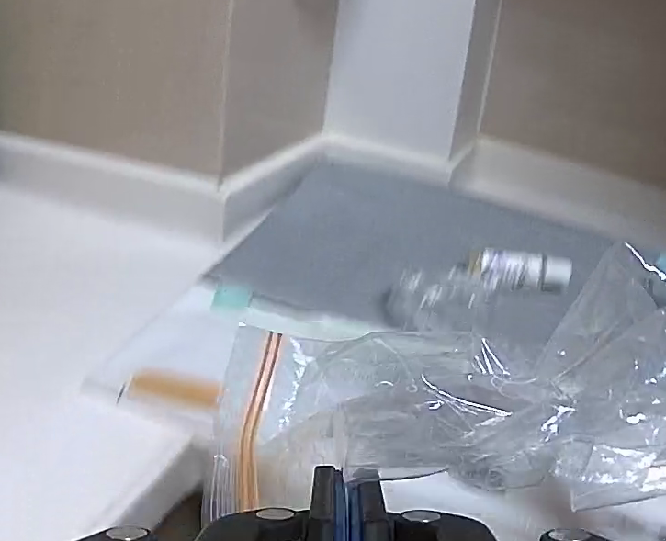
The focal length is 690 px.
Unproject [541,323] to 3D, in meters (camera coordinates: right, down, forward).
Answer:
(0.169, 0.042, 0.537)

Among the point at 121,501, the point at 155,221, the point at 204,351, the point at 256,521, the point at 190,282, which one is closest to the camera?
the point at 256,521

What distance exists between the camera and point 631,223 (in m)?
0.81

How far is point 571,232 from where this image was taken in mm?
697

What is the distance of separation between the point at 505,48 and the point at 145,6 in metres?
0.46

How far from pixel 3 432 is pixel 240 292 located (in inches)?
8.19

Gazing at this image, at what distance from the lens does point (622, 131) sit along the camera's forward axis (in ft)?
2.58

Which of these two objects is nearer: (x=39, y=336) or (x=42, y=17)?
(x=39, y=336)

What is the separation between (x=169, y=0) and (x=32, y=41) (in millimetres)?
170

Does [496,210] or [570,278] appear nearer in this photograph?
[570,278]

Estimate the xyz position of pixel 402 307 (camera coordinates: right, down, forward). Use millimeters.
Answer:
(53, 28, 520)

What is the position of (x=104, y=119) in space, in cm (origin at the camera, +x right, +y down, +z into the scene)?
(-21.5, -14.4, 61.2)

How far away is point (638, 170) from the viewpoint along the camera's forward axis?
0.80 metres

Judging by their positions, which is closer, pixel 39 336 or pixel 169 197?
pixel 39 336

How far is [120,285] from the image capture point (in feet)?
1.75

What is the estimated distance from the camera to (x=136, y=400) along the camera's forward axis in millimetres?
395

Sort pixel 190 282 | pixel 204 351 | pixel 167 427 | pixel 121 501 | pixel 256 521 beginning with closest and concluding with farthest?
pixel 256 521 → pixel 121 501 → pixel 167 427 → pixel 204 351 → pixel 190 282

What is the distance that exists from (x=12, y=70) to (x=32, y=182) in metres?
0.12

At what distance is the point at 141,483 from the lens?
13.55 inches

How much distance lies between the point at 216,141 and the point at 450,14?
0.957ft

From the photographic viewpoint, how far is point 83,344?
1.490 ft

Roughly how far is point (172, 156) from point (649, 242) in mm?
585

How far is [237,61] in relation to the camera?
1.834 ft
